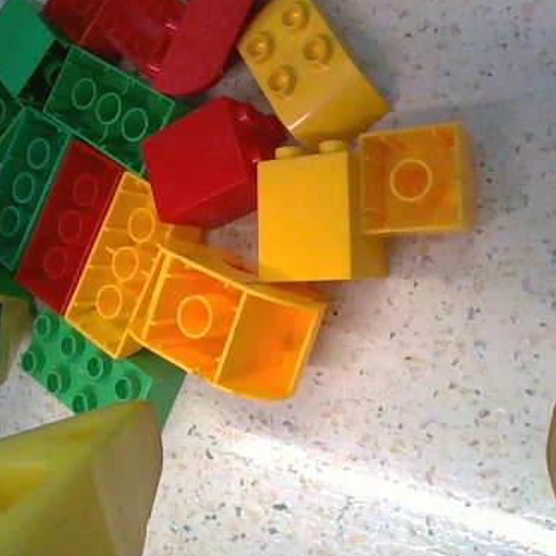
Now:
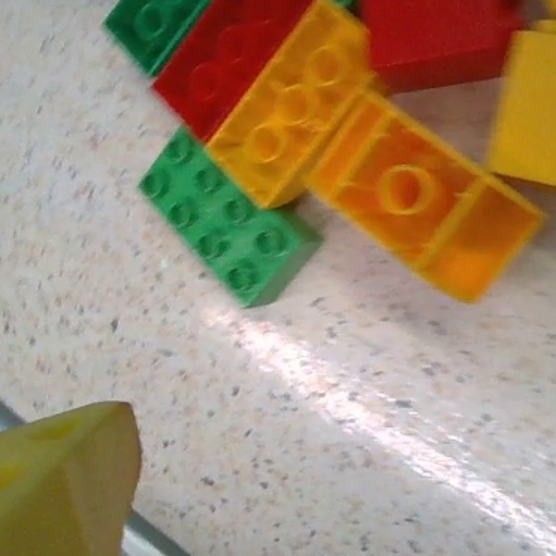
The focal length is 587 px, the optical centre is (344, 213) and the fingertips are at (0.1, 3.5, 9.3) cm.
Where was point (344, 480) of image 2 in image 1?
out of view
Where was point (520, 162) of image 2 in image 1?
[278, 268]
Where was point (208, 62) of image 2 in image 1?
[55, 244]
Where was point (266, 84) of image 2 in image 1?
[101, 251]
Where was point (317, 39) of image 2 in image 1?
[132, 205]
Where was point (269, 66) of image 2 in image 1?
[99, 236]
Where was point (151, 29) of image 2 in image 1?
[11, 227]
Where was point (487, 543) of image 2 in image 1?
out of view
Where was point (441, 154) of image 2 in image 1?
[216, 279]
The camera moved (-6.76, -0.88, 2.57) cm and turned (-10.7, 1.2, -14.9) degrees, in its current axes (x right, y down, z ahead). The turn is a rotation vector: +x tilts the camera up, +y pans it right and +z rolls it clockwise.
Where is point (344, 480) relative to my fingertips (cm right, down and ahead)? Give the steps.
Same point in image 1: out of view, so can't triangulate
Estimated depth ≈ 20.1 cm
Right of the camera = (x - centre x) × depth / focal length = (344 - 344) × 20.1 / 587 = 0.0 cm
Down from the camera = (y - centre y) × depth / focal length = (480 - 213) × 20.1 / 587 = 9.1 cm
From the fingertips = (right, down, depth) - fingertips = (0.0, 9.1, 20.1) - (0.1, 3.5, 9.3) = (-0.1, 5.6, 10.8) cm
Is that point where the fingertips would close? no
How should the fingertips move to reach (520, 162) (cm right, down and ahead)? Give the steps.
Same point in image 1: (278, 268)
Lens distortion: small
With the camera's turn undone = (278, 268) rotated by (10.7, -1.2, 14.9) degrees = (268, 139)
Shift in x = 268 - 520 = -252 px
Pixels from centre = 268 - 344 = -76 px
Depth = (focal length × move right - pixels from centre × move ahead) / shift = (587 × (-6.76) - (-76) × 2.57) / (-252) = (-3968.12 - (-195.32)) / (-252) = -3772.8 / (-252) = 15.0 cm
Right of the camera = (x - centre x) × depth / focal length = (520 - 344) × 15.0 / 587 = 4.5 cm
Down from the camera = (y - centre y) × depth / focal length = (162 - 213) × 15.0 / 587 = -1.3 cm
From the fingertips = (right, down, depth) - fingertips = (4.5, -1.3, 15.0) - (0.1, 3.5, 9.3) = (4.4, -4.8, 5.7) cm
Is that point where the fingertips would close? no
